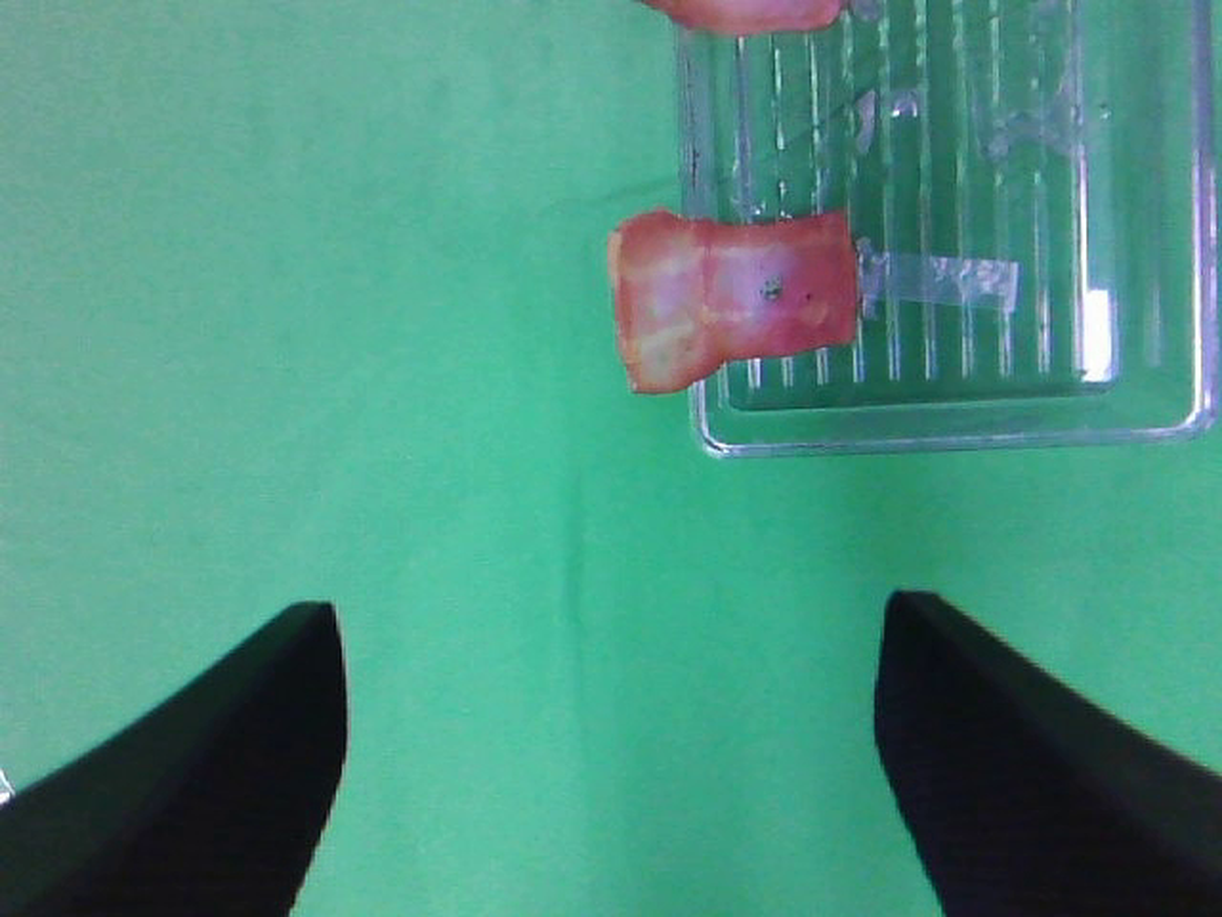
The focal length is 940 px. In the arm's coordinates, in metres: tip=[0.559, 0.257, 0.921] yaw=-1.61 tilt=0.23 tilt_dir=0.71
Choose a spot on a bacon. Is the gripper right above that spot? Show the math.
Bacon: pixel (673, 316)
Spot straight below the gripper: (690, 403)
Gap right in the picture ≈ -0.002 m
Gap up in the picture ≈ 0.034 m
Picture right, in the arm's axes = (cos(yaw), sin(yaw)) = (cos(-1.61), sin(-1.61)) = (-0.039, -0.999)
Picture up, in the arm's axes = (-sin(yaw), cos(yaw)) = (0.999, -0.039)
Move = gap right · picture right + gap up · picture up = -0.002 · (-0.039, -0.999) + 0.034 · (0.999, -0.039) = (0.034, 0.001) m
New position = tip + move = (0.559, 0.257) + (0.034, 0.001) = (0.593, 0.258) m
Distance to move = √(0.034² + 0.001²) = 0.034 m
Lined up (within 0.02 m)? 0.034 ≥ 0.02, so no
